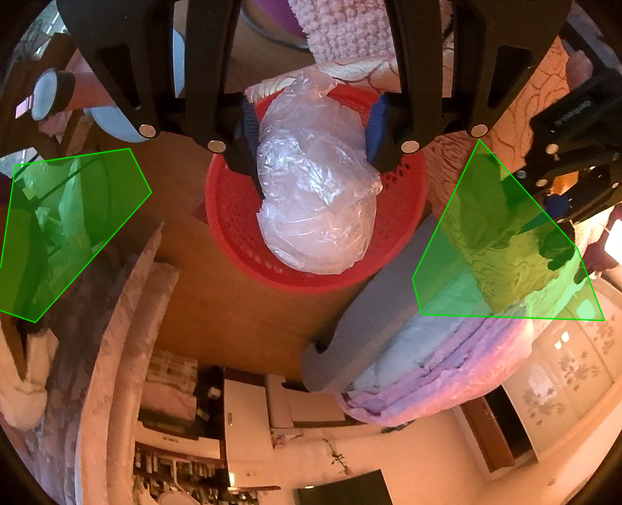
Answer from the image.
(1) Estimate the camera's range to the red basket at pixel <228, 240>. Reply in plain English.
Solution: The depth of the red basket at pixel <228, 240> is 20 cm.
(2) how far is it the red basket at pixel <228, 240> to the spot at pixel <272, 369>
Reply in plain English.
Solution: The distance of the red basket at pixel <228, 240> from the spot at pixel <272, 369> is about 139 cm.
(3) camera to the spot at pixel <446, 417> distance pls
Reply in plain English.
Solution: The range from the camera to the spot at pixel <446, 417> is 270 cm.
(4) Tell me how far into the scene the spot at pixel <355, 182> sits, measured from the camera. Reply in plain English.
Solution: The image puts the spot at pixel <355, 182> at a depth of 8 cm.
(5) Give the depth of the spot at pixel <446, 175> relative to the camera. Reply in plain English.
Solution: The z-distance from the camera to the spot at pixel <446, 175> is 24 cm.
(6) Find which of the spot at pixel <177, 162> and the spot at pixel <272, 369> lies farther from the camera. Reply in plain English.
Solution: Out of the spot at pixel <177, 162> and the spot at pixel <272, 369>, the one further from the camera is the spot at pixel <272, 369>.
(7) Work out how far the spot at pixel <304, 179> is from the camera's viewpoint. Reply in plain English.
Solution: The image puts the spot at pixel <304, 179> at a depth of 8 cm.
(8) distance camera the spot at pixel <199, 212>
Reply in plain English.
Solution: The depth of the spot at pixel <199, 212> is 71 cm.
